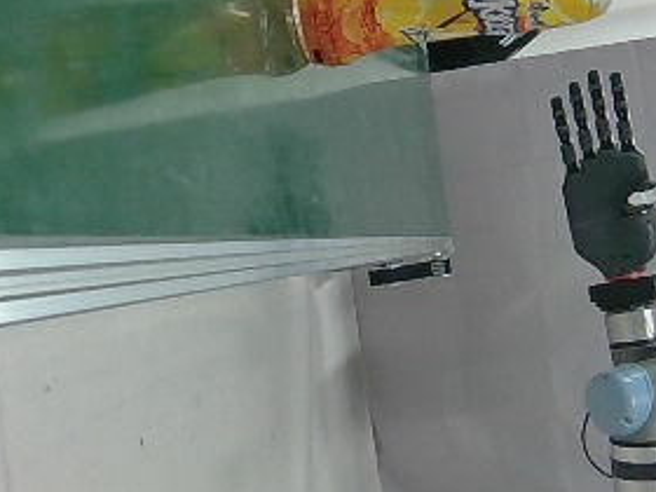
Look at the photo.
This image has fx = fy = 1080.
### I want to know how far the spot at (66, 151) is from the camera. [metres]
I'd say 0.298m.

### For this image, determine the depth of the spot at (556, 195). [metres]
1.695m.

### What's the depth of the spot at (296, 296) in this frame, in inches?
The camera is 55.1in from the spot at (296, 296).

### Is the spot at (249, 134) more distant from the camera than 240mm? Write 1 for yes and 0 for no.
1

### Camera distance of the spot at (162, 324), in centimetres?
Approximately 91.8cm.

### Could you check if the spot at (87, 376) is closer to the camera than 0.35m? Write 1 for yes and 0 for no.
0

